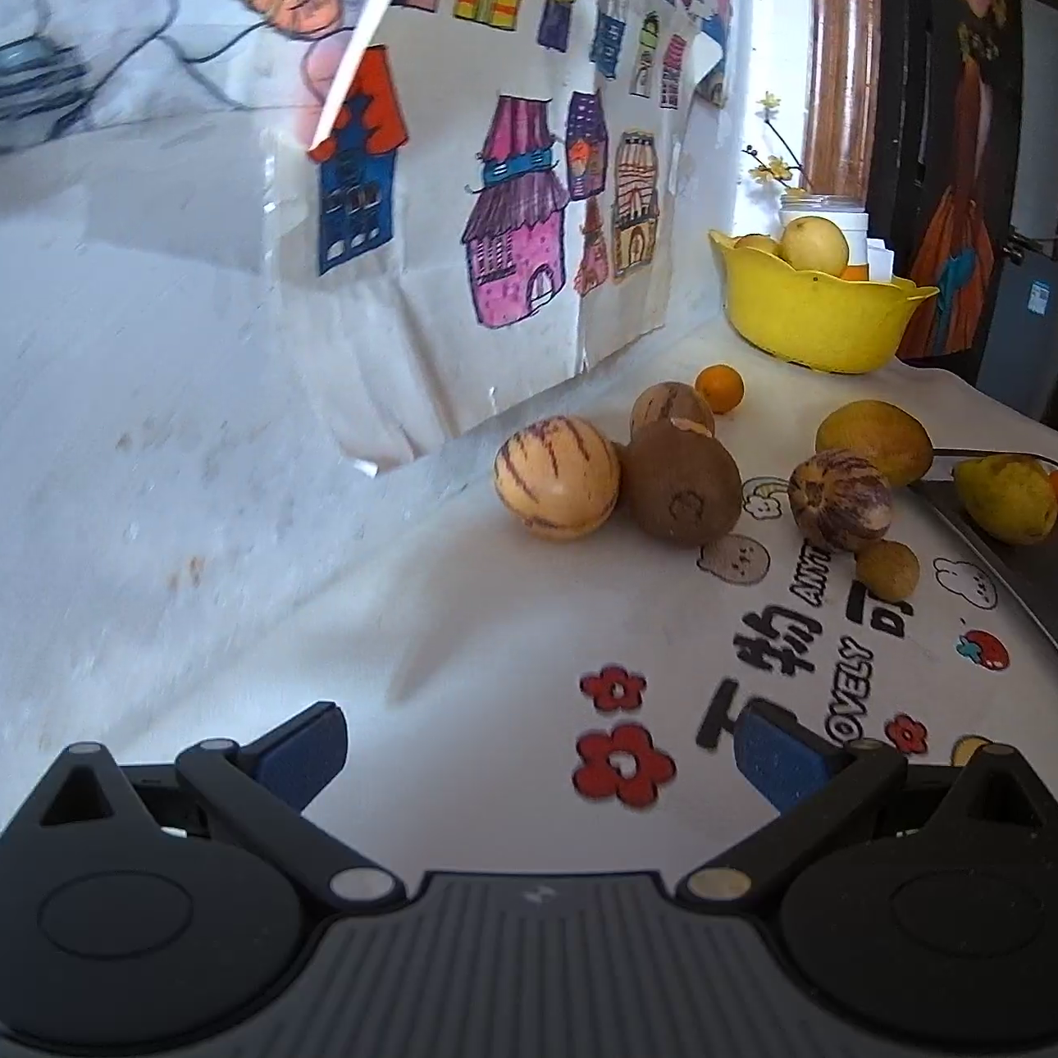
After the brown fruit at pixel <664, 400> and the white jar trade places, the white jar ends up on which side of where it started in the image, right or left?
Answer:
left
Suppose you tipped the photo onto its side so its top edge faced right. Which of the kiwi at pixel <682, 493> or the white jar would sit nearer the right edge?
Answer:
the white jar
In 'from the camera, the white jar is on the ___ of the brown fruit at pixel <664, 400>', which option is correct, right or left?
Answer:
right
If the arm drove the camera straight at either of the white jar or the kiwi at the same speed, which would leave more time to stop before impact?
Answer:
the white jar
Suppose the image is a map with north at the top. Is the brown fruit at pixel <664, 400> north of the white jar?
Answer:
no
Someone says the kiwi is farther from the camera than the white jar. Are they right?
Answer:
no
